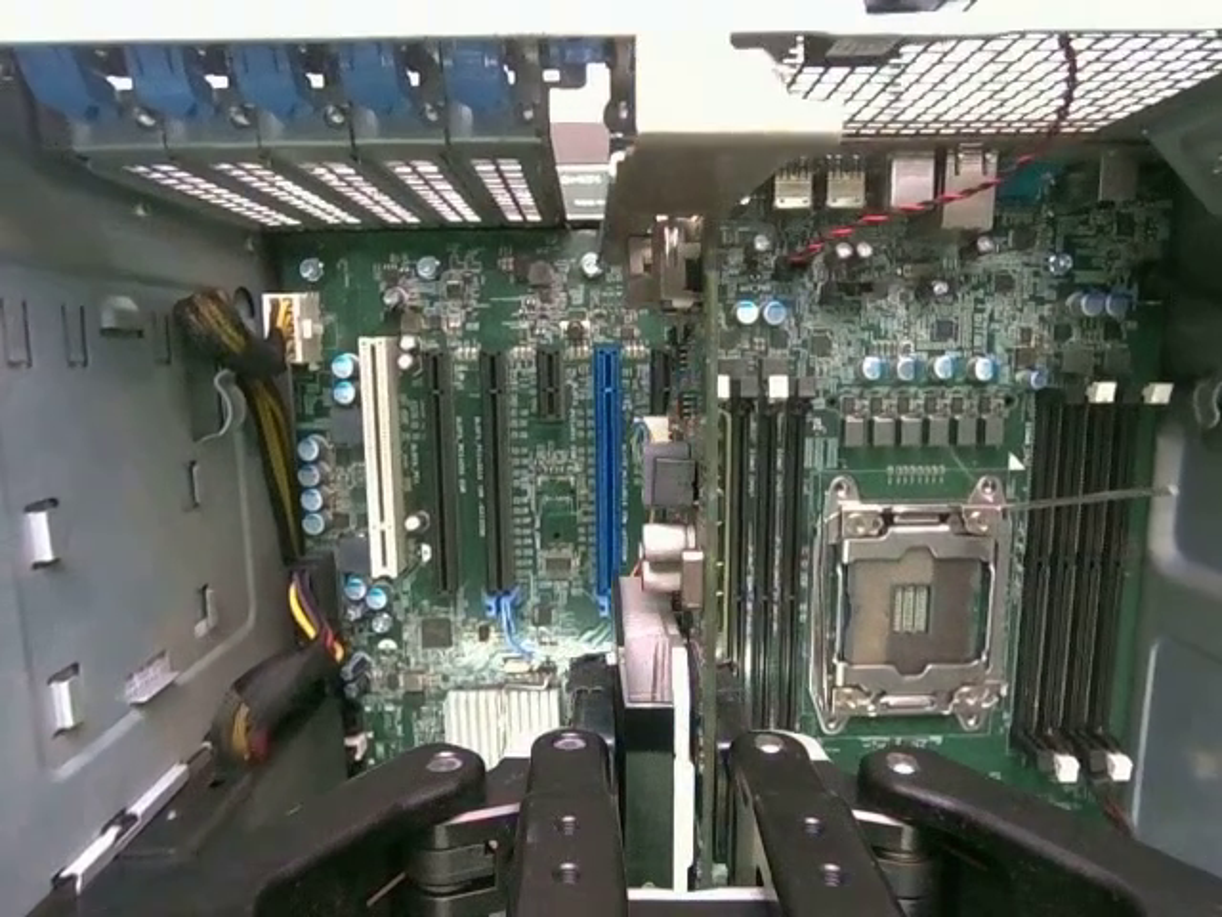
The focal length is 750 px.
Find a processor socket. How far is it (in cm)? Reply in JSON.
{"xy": [913, 574], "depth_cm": 28.5}
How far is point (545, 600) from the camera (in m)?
0.287
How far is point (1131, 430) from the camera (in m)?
0.277
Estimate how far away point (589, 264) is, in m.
0.269
